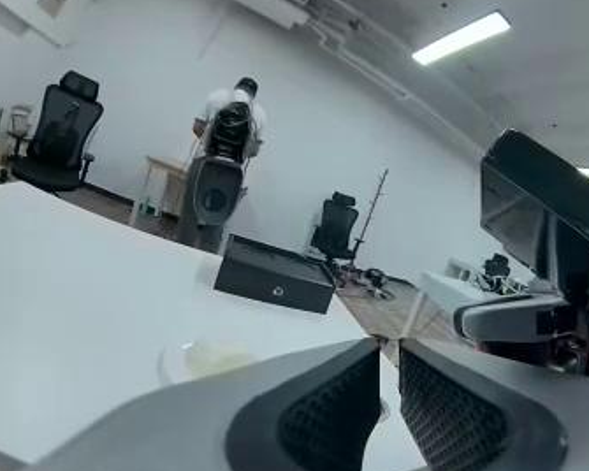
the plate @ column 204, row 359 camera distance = 0.328 m
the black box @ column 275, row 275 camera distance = 0.534 m
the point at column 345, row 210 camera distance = 3.440 m
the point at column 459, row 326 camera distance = 0.180 m
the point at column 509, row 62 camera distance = 2.230 m
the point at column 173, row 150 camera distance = 3.195 m
